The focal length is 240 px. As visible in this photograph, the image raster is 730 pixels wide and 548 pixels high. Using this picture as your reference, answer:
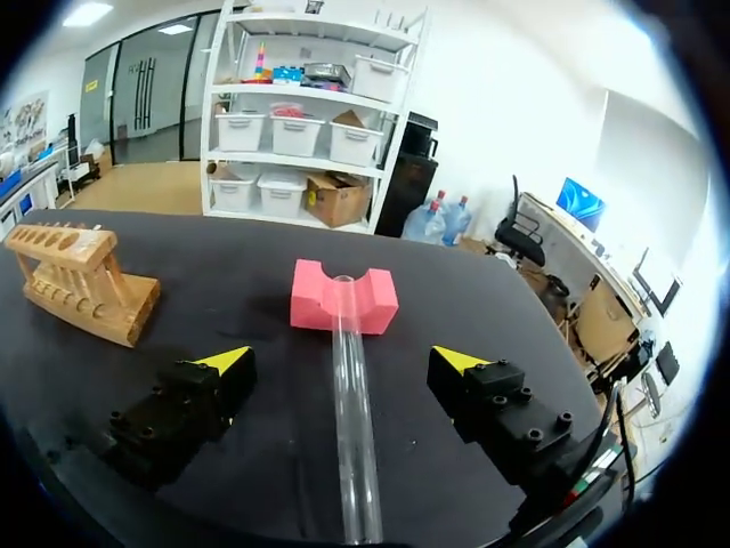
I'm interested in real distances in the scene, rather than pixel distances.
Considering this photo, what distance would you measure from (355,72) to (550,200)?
2.444 metres

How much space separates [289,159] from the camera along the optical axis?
1230 mm

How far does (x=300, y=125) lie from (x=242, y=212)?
676mm

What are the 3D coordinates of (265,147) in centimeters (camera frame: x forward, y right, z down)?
(126.8, -51.3, -71.2)

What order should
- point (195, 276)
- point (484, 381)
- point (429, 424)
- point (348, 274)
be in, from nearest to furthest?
point (484, 381) < point (429, 424) < point (195, 276) < point (348, 274)

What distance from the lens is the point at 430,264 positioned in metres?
0.313

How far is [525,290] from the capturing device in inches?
12.77

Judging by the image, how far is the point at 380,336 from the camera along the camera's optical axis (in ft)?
0.660

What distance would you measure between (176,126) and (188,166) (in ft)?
2.319

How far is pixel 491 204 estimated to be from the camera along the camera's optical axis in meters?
2.069

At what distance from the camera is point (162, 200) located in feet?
5.574

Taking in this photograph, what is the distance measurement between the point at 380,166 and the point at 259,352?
1476 mm

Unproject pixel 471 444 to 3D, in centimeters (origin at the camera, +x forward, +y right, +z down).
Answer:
(12.7, 9.2, 13.5)

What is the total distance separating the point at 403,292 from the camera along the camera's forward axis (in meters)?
0.255

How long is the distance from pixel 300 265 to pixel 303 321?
0.044 m

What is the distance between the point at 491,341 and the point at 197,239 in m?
0.354

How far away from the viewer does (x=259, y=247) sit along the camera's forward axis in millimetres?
262

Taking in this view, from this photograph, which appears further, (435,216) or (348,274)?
(435,216)

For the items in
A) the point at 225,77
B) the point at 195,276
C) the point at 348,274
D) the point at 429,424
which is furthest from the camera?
the point at 225,77

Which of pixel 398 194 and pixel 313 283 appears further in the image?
pixel 398 194

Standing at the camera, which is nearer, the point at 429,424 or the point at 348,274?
the point at 429,424

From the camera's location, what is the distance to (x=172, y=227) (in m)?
0.250

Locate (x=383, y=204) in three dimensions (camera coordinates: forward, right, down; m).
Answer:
(1.708, 0.243, -0.443)
